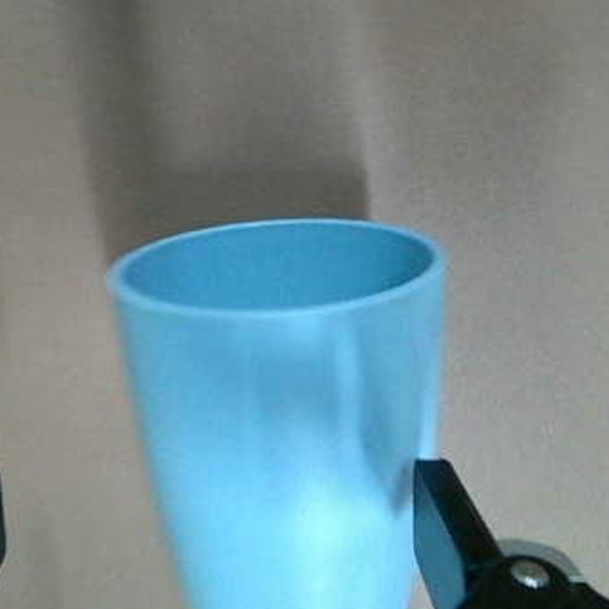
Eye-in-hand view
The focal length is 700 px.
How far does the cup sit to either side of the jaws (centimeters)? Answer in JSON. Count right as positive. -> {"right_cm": 1.7}
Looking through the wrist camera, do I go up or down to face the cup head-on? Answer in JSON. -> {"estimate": "up"}
